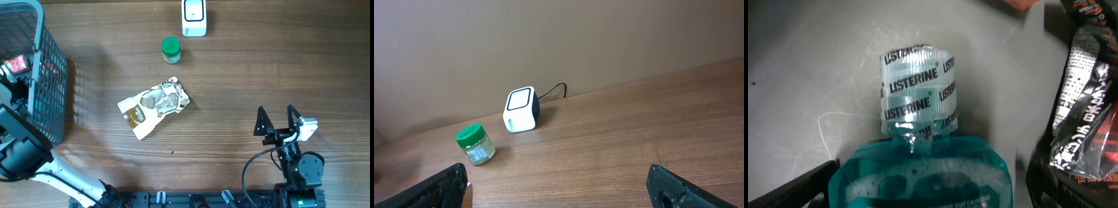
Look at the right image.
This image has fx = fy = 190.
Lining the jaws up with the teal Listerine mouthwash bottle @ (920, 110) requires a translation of 0.4 cm left and 3.7 cm up.
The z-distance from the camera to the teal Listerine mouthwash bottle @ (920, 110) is 7.5 cm.
